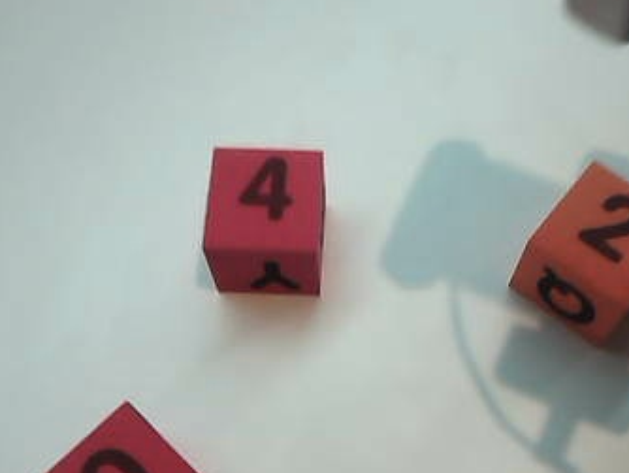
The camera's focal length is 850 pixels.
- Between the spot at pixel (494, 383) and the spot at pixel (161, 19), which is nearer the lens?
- the spot at pixel (494, 383)
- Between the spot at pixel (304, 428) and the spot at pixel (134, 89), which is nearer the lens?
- the spot at pixel (304, 428)
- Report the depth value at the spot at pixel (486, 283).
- approx. 41.2 centimetres
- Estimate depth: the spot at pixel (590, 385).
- approx. 38.9 centimetres
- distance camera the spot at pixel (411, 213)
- approx. 43.0 centimetres
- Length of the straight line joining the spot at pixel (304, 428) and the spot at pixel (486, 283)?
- approx. 11.3 centimetres
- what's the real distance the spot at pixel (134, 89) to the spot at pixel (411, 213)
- approx. 16.3 centimetres
